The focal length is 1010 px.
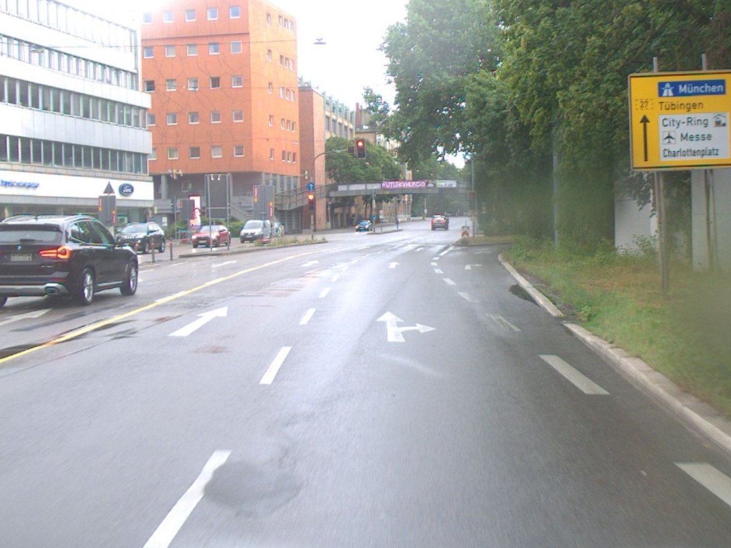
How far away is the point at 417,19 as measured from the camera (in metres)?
74.3

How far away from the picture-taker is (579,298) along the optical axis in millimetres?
19521

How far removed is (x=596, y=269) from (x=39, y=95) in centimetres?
5253

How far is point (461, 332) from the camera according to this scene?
15126 mm

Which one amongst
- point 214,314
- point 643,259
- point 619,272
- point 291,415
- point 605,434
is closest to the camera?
point 605,434

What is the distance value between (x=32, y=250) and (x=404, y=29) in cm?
6280

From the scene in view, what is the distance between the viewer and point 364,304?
1953 cm

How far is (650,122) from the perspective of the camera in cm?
1582

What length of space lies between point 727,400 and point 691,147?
8.72 m

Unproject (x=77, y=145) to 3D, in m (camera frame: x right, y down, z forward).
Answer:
(-21.24, -9.12, 76.69)

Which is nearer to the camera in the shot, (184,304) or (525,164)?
(184,304)

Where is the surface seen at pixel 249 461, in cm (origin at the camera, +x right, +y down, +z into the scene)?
(-76, 117, 676)

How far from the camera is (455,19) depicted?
73.9 meters

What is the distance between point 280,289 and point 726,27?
11161 mm

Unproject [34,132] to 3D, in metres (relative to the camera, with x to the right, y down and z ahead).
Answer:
(-21.52, -8.83, 67.69)

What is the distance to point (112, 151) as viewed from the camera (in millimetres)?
80067

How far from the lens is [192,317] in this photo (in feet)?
54.0

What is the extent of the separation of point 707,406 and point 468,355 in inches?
177

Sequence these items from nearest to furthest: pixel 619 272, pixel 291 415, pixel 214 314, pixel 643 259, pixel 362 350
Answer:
pixel 291 415, pixel 362 350, pixel 214 314, pixel 619 272, pixel 643 259

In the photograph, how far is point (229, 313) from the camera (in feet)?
56.4

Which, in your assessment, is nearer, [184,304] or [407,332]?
[407,332]

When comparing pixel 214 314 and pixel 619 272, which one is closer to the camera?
pixel 214 314

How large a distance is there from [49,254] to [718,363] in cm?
1305
